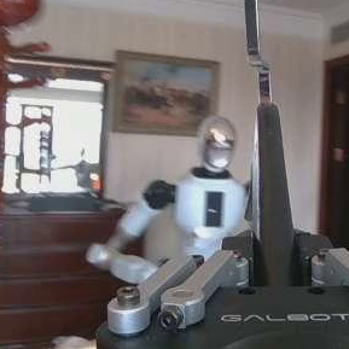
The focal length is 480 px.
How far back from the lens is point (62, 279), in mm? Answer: It's about 3132mm away.
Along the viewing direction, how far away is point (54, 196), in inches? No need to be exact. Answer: Its depth is about 131in.
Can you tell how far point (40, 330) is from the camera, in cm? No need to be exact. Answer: I'd say 312cm.
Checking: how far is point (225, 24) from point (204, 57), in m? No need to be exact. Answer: It's about 0.33m.
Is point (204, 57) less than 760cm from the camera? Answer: Yes.
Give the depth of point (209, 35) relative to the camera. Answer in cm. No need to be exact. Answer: Depth: 373cm.
